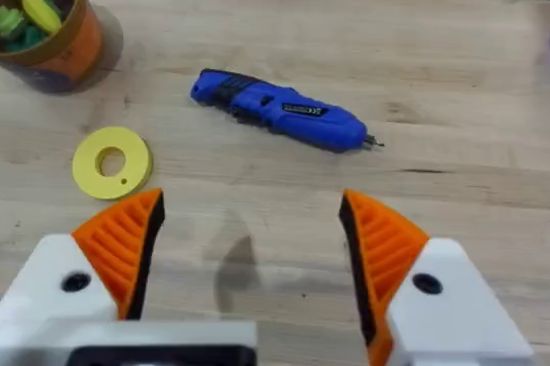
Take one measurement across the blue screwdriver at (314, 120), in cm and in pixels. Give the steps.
Physical span ≈ 23.1 cm
Edge pixels: (197, 81), (382, 143)
Apparent span = √((382 - 197)² + (143 - 81)²) = 195 px
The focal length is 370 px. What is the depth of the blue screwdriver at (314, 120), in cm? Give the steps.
Depth = focal length × physical span / apparent span = 370 × 23.1 / 195 = 43.8 cm
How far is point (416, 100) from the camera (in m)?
0.453
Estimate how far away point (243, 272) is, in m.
0.409
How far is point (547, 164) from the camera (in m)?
0.425
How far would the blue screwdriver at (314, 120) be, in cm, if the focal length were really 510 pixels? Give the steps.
Depth = focal length × physical span / apparent span = 510 × 23.1 / 195 = 60.4 cm
